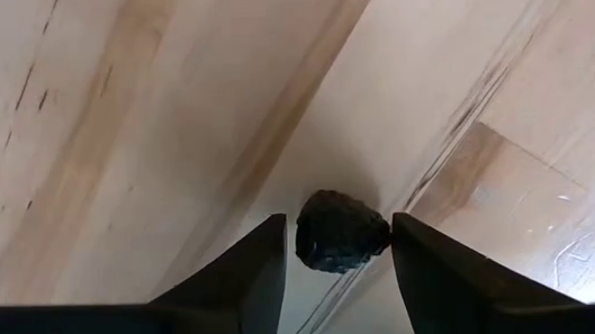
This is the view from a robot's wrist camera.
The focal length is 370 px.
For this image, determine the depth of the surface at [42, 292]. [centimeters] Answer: The surface at [42, 292] sits about 12.7 cm away.
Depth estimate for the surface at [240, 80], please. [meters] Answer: About 0.101 m from the camera.
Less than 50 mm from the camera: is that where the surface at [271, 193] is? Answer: No.
